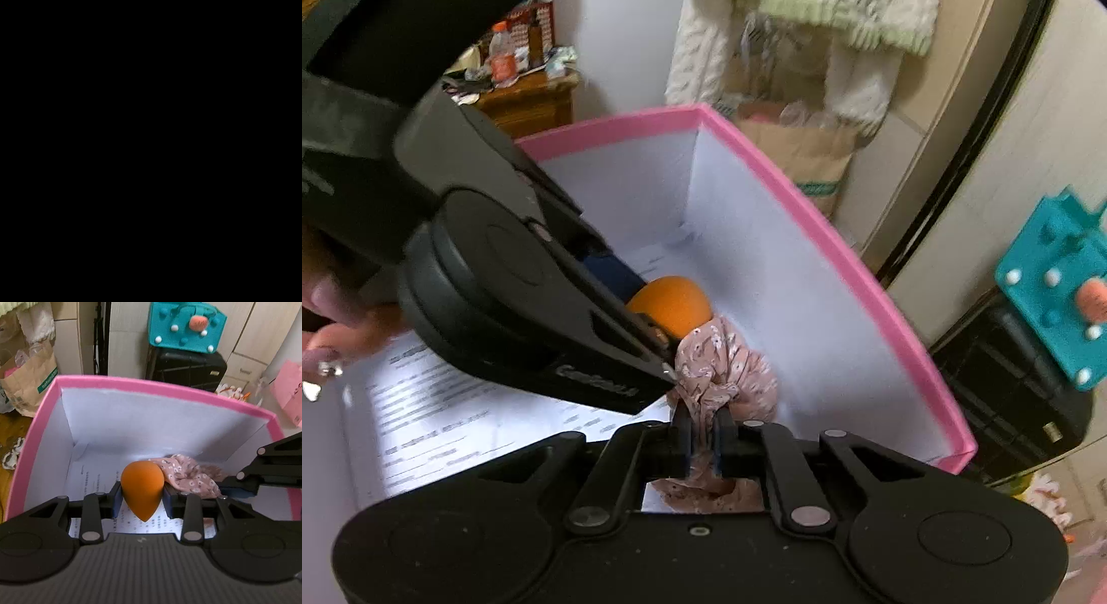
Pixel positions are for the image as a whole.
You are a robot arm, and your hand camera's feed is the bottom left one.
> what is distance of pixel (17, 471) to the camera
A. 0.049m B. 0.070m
B. 0.070m
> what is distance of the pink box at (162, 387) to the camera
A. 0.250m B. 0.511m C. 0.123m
C. 0.123m
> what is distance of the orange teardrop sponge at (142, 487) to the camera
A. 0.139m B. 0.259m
A. 0.139m
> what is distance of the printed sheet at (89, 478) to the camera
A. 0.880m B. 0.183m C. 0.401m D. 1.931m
B. 0.183m
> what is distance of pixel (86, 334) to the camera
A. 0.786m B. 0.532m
A. 0.786m
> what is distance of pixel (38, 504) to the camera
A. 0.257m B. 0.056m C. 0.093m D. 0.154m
C. 0.093m
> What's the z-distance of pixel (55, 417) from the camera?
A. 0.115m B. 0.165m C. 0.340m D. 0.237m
A. 0.115m
